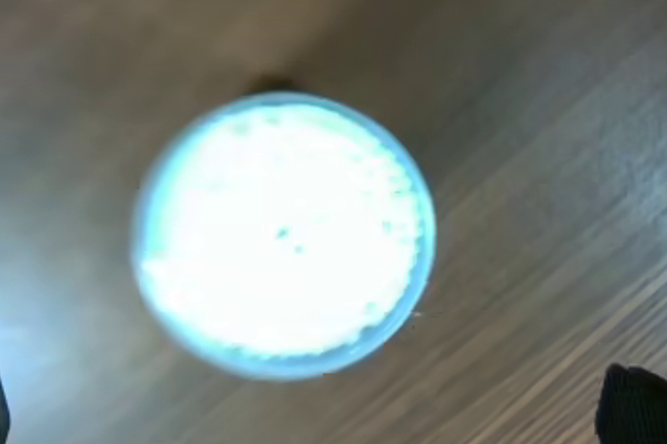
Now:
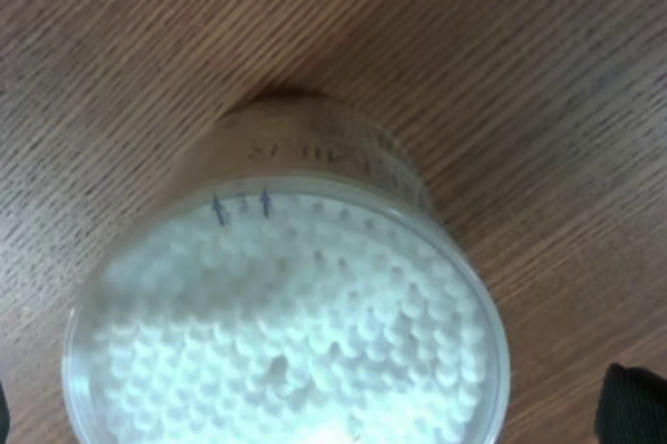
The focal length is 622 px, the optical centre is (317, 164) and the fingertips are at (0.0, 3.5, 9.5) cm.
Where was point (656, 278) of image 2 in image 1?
[563, 218]
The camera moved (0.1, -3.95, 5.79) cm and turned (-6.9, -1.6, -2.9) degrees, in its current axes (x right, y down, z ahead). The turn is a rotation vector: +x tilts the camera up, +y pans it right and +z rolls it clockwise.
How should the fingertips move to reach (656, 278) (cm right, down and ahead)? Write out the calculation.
Match in image 1: (563, 218)
Lens distortion: small
Without the rotation = (563, 218) rotated by (6.9, 1.6, 2.9) degrees = (581, 156)
Shift in y = 156 − 278 = -122 px
Pixels from centre = 156 − 164 = -8 px
Depth = (focal length × move down − pixels from centre × move ahead) ÷ shift = (622 × (-3.95) − (-8) × 5.79) ÷ (-122) = (-2456.9 − (-46.32)) ÷ (-122) = -2410.58 ÷ (-122) = 19.8 cm
Right of the camera = (x − centre x) × depth ÷ focal length = (656 − 317) × 19.8 ÷ 622 = 10.8 cm
Down from the camera = (y − centre y) × depth ÷ focal length = (278 − 164) × 19.8 ÷ 622 = 3.6 cm
Offset = (right, down, depth) − fingertips = (10.8, 3.6, 19.8) − (0.0, 3.5, 9.5) = (10.8, 0.1, 10.3) cm
Between the fingers? no
